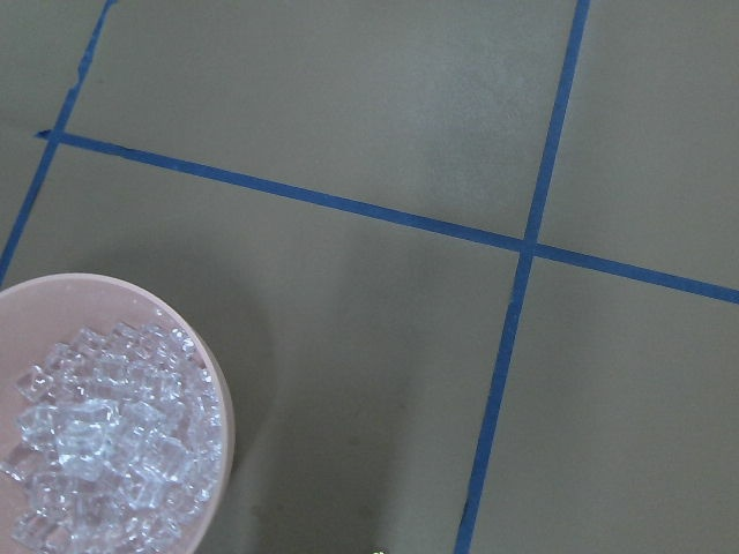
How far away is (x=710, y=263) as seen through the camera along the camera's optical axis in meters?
0.398

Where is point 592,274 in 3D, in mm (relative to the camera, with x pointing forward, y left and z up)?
(402, -167, 1)

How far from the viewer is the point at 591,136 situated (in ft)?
1.391

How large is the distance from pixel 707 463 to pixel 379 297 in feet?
0.846

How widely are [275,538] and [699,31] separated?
51.7cm

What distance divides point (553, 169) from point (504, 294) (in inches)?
4.30

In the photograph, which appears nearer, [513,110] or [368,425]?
[368,425]

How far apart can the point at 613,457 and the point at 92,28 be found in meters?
0.555

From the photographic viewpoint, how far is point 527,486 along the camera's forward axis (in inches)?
14.75

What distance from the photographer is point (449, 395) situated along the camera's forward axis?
391 millimetres

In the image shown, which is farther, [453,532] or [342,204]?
[342,204]

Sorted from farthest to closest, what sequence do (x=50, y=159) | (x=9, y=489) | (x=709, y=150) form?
(x=50, y=159) → (x=709, y=150) → (x=9, y=489)

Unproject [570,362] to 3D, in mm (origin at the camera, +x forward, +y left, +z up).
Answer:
(390, -146, -64)

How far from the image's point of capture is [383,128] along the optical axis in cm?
43.7

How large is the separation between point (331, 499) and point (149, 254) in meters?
0.236

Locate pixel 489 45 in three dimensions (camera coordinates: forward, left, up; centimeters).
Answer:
(44.6, -9.9, 19.2)

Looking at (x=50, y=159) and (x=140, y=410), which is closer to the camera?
(x=140, y=410)

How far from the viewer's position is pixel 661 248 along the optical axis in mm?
403

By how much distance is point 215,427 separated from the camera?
1.174 feet

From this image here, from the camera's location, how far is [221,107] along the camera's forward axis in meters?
0.450

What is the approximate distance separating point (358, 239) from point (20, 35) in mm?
366

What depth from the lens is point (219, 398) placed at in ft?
1.020

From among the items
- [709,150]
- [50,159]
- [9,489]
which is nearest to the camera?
[9,489]
